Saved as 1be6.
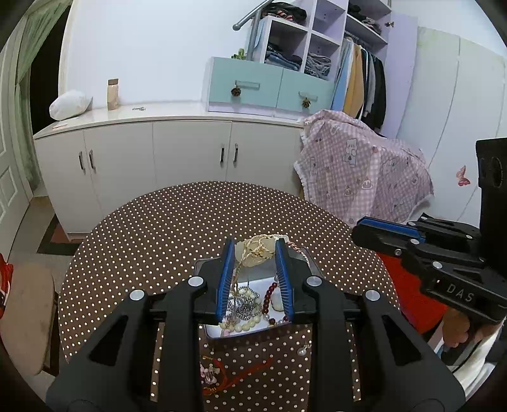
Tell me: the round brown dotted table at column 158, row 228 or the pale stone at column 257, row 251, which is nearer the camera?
the pale stone
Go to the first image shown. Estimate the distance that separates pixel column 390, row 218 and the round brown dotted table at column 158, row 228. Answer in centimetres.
about 113.7 cm
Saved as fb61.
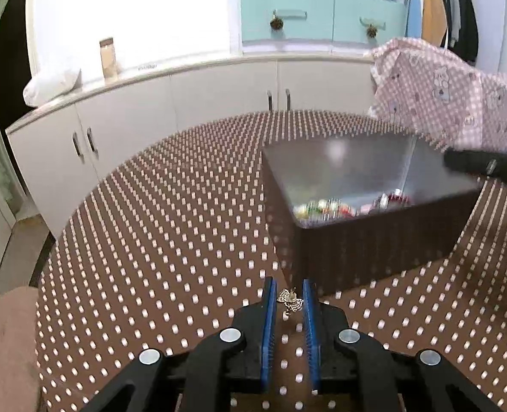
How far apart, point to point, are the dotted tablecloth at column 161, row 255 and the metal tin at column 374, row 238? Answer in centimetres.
about 15.8 cm
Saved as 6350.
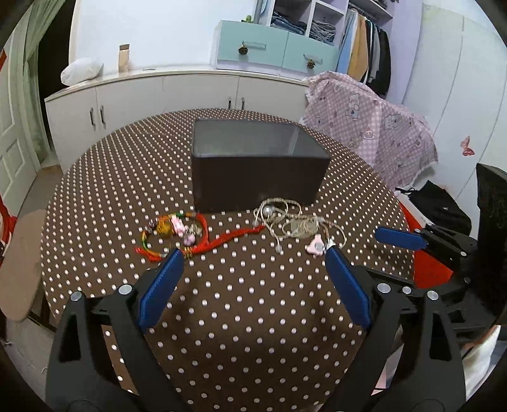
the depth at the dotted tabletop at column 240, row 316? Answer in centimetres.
about 12.5 cm
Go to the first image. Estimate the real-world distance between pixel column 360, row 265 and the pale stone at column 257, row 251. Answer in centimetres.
about 28.0 cm
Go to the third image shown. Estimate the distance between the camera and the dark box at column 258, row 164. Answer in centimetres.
about 17.5 cm
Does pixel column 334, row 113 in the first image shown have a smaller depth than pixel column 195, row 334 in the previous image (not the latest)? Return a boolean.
false
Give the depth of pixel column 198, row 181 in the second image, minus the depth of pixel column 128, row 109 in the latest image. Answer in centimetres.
-47.8 cm
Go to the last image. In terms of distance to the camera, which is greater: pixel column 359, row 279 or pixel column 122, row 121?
pixel column 122, row 121
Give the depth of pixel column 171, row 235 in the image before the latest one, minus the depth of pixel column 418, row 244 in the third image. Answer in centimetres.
7.9 cm
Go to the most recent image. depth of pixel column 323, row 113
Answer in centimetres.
about 99.6 cm
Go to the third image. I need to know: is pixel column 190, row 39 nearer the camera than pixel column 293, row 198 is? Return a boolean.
false
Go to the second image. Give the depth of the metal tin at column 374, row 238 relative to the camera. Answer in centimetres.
about 13.2 cm
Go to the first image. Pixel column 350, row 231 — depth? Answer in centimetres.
about 38.7 cm
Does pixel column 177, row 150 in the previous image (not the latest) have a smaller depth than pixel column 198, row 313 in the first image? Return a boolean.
false
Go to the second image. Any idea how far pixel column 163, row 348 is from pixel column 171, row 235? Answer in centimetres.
about 10.0 cm
